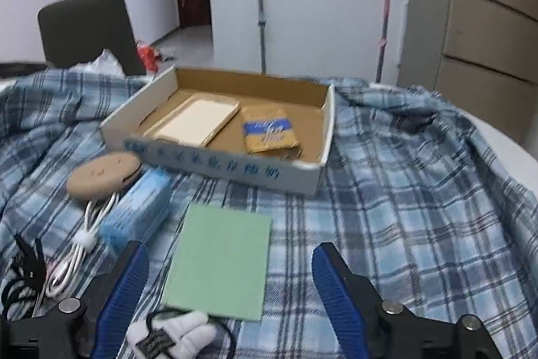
[request] The flat green sheet at pixel (222, 262) width? Report lengths in cm.
[reply] 7.1
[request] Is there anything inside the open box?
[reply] Yes, a couple of items.
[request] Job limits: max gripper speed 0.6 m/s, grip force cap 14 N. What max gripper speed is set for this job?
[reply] The max gripper speed is set to 0.6 m/s.
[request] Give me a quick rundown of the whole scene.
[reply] A table covered with a rumpled blue plaid cloth holds a shallow open box with a couple of items in it, plus a flat green sheet in front. To the left are a round brown object, a light blue pack and some cables, with a small white plush-looking item near the bottom edge. Two gripper fingers with blue pads show at the bottom, and a dark chair is in the background.
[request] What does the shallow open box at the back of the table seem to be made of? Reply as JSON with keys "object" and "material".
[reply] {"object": "shallow open box", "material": "cardboard"}
